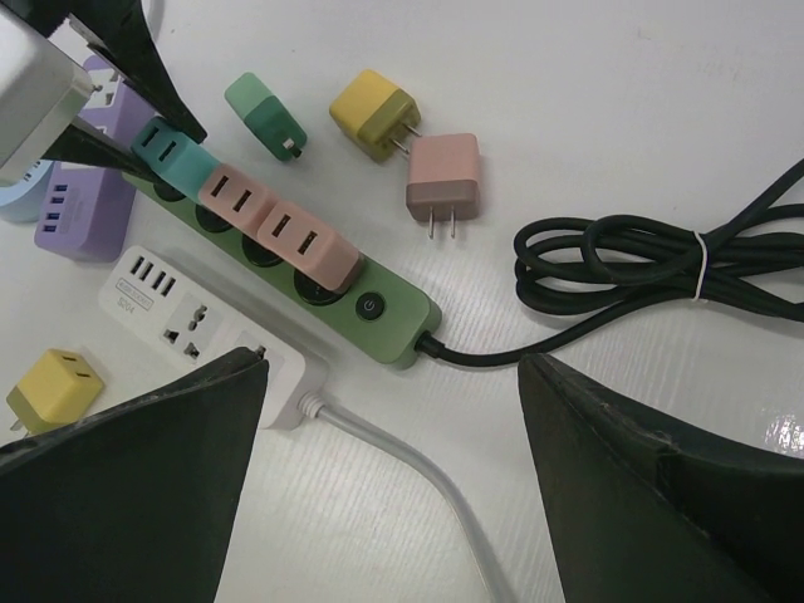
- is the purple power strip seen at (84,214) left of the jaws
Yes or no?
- Yes.
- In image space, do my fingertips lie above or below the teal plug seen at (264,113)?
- Below.
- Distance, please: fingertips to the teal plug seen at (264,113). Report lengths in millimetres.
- About 223 mm.
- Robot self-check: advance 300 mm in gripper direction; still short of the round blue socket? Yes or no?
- No.
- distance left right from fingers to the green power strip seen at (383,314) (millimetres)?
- Left: 6 mm.
